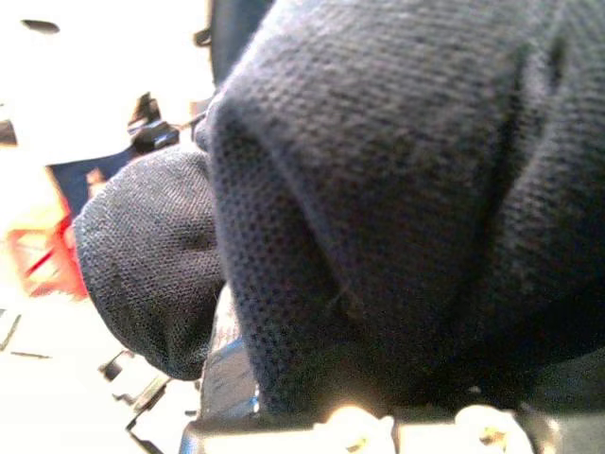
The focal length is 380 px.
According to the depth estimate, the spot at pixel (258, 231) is 3 in from the camera.
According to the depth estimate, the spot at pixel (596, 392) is 3 in from the camera.
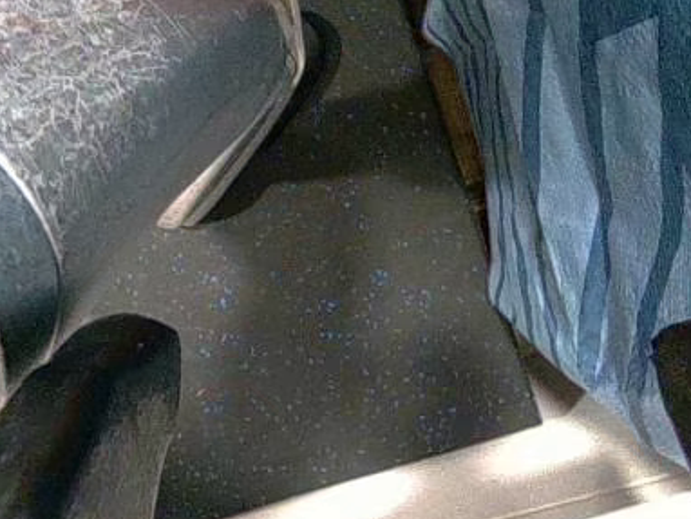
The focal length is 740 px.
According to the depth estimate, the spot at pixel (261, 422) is 25 in from the camera.
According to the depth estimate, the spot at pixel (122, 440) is 3 in from the camera.
